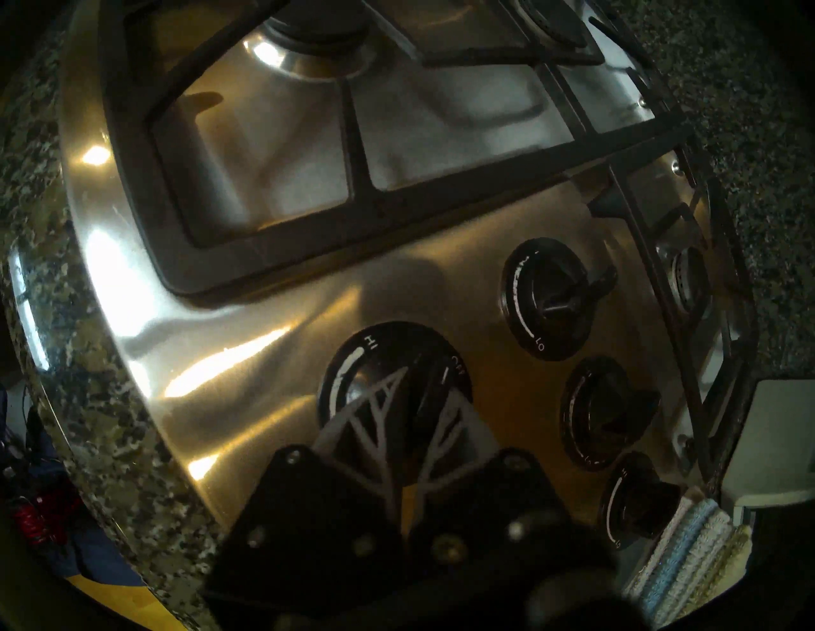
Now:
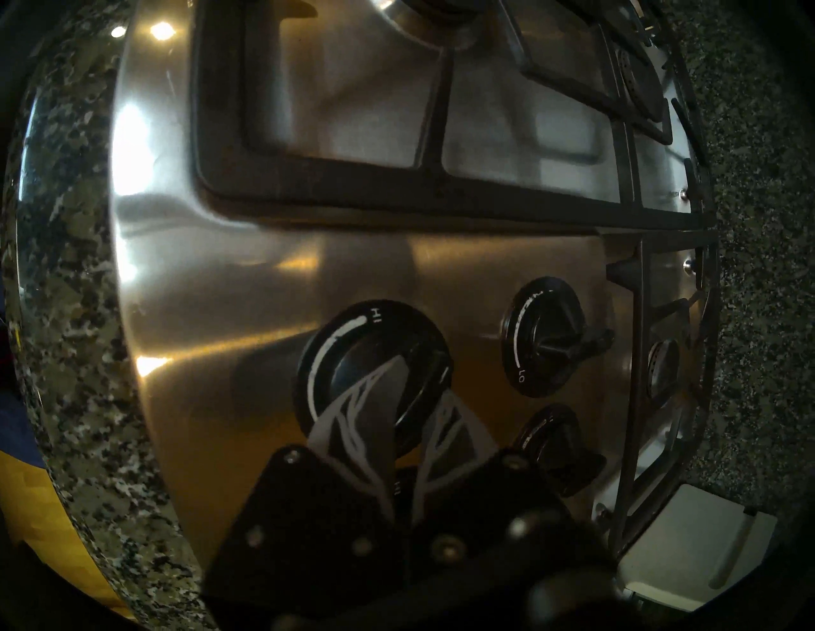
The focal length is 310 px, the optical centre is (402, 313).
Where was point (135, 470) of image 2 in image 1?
[213, 551]
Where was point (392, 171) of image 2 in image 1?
[330, 212]
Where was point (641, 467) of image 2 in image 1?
[707, 384]
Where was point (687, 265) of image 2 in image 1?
[675, 168]
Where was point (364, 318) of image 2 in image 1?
[361, 349]
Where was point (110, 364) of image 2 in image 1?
[161, 467]
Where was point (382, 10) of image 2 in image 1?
[279, 68]
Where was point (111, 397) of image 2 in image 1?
[171, 495]
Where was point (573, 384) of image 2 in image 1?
[600, 332]
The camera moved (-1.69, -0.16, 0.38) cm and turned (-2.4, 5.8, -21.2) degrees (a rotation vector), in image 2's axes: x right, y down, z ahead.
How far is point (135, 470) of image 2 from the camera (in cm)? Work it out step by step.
Same point in image 1: (213, 551)
Lens distortion: too large to triangulate
Estimated depth ≈ 9.3 cm
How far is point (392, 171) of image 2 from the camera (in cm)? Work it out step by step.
Same point in image 1: (330, 212)
Lens distortion: small
Corrected for the turn = (330, 212) rotated by (2.4, -5.8, 21.2) degrees = (341, 169)
Shift in x = 341 − 392 = -51 px
Pixels from centre = 341 − 402 = -61 px
Depth = (focal length × move right − pixels from centre × move ahead) / shift = (310 × (-1.69) − (-61) × 0.38) / (-51) = (-523.9 − (-23.18)) / (-51) = -500.72 / (-51) = 9.8 cm
